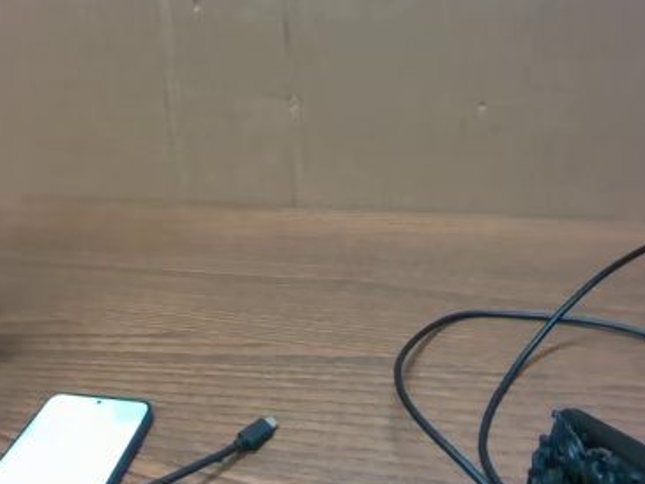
**How far away from the viewer does the surface at (516, 85) sit in cm? Just the number.**
55.8

**Find the distance between the surface at (315, 6) and the camera. [cm] Just the number.**
56.3

**How far back from the lens is the surface at (633, 447) in cm? Just the number.**
8.2

**How far are the surface at (555, 50) and the surface at (315, 6) from each other in cm? Just the number.**
22.9

**Find out if the surface at (359, 110) is farther than 140 centimeters from the camera
Yes or no?**
no

